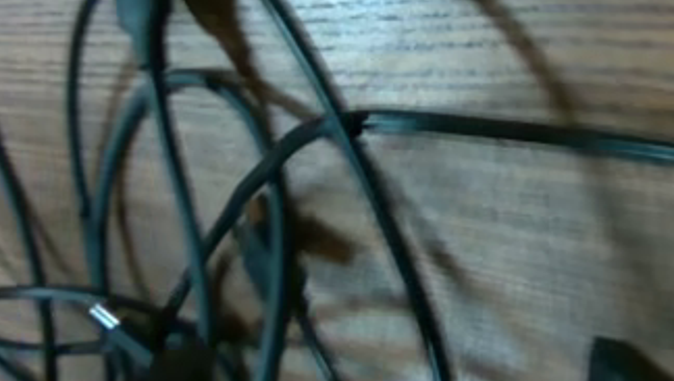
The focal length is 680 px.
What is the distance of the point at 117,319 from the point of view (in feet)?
0.599

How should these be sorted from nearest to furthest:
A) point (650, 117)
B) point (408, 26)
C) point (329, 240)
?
point (650, 117), point (408, 26), point (329, 240)

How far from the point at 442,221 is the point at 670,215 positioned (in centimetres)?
4.2

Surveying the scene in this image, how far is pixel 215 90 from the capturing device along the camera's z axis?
156 millimetres

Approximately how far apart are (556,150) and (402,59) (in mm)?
34

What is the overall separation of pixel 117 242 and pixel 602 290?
0.442 feet

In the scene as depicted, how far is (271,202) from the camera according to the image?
15.2 centimetres

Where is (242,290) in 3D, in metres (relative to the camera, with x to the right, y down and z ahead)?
(-0.022, 0.024, 0.170)

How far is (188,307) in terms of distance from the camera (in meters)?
0.183

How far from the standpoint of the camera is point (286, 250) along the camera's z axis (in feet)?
0.495

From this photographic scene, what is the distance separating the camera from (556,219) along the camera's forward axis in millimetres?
115

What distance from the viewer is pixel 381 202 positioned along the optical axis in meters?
0.136

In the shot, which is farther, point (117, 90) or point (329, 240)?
point (117, 90)

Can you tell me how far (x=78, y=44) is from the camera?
186 mm

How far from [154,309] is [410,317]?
0.261 ft

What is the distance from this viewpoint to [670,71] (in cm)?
9.7

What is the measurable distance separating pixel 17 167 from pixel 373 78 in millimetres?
139

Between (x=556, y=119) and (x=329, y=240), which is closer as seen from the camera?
(x=556, y=119)

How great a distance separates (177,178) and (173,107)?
0.057 ft

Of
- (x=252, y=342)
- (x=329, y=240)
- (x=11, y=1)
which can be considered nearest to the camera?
(x=329, y=240)

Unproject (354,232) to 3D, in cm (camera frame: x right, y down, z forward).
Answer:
(0.4, 0.8, 14.4)

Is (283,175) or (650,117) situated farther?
(283,175)

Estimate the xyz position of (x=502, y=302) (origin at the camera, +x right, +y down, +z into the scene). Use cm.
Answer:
(3.1, 2.1, 12.6)
